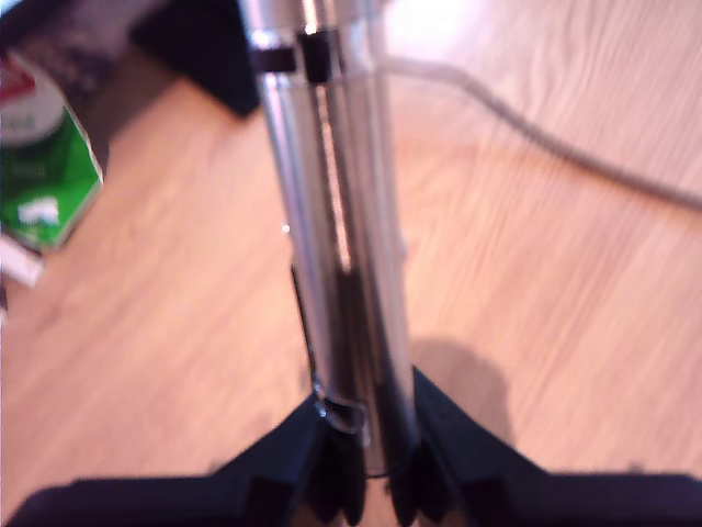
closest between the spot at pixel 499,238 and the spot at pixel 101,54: the spot at pixel 499,238
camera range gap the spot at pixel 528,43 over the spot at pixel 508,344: 8 cm
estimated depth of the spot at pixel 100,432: 28 cm
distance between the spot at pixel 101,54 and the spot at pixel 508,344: 41 cm
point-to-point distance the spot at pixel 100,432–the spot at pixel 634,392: 27 cm
